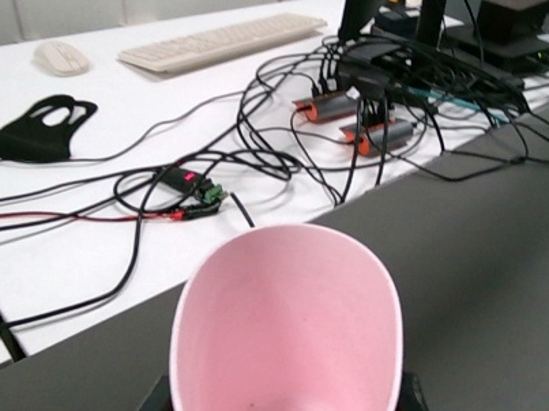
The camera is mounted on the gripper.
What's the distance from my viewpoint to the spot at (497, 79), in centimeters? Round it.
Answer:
~88 cm
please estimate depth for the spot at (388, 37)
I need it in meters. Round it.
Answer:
~1.02 m
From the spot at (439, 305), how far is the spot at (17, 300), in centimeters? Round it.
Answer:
~40 cm
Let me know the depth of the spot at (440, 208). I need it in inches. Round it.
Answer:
~25 in
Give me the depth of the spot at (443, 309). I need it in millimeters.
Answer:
~499 mm
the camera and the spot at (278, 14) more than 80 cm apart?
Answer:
yes
